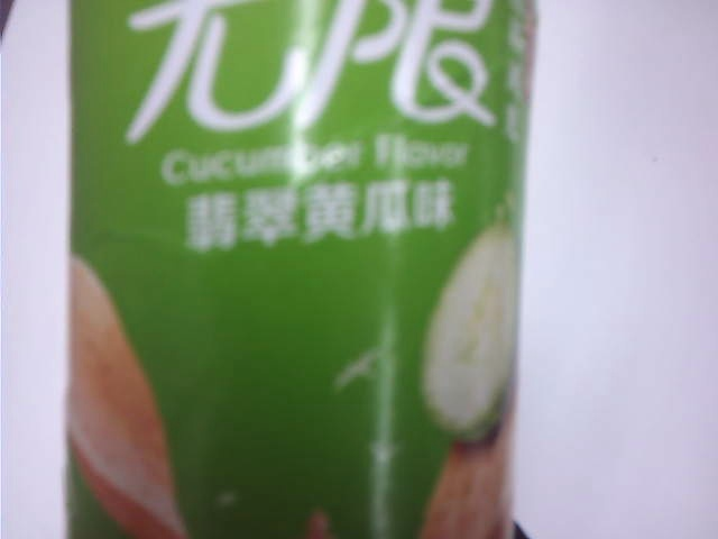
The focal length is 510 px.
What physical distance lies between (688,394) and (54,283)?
0.945 feet

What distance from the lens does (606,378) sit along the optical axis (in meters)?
0.215

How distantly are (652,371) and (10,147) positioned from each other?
318 mm

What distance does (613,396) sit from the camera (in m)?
0.214

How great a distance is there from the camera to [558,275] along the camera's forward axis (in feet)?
0.728

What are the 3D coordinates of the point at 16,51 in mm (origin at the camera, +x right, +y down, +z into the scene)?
(-182, -113, 262)

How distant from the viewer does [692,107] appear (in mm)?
224

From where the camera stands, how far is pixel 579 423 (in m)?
0.214

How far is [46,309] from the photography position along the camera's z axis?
244 millimetres

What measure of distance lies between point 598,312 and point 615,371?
0.025 metres

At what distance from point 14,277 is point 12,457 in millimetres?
84

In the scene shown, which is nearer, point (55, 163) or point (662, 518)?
point (662, 518)

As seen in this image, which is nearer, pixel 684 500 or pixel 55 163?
pixel 684 500

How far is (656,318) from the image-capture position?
0.216m

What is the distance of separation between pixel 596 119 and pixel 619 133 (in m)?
0.012

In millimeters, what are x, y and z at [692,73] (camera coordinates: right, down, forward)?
(143, -87, 226)

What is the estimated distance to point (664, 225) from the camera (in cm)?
22.0

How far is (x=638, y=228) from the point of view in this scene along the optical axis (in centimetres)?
22.1

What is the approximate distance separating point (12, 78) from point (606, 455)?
33.4 cm

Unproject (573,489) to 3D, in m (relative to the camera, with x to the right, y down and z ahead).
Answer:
(0.084, 0.090, 0.211)
